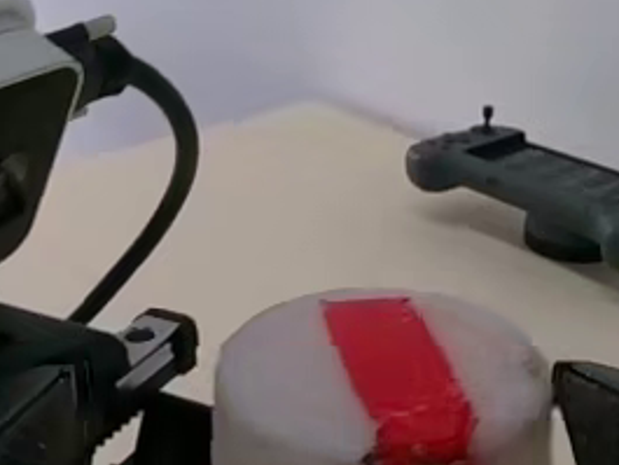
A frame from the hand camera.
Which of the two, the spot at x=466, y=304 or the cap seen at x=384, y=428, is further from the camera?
spot at x=466, y=304
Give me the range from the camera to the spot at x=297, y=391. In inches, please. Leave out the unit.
3.7
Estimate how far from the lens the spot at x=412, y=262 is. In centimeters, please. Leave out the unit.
61.2
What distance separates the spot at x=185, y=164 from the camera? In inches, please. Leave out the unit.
8.6
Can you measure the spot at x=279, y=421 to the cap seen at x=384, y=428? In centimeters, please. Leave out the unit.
1.1
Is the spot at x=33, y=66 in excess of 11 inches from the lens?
no
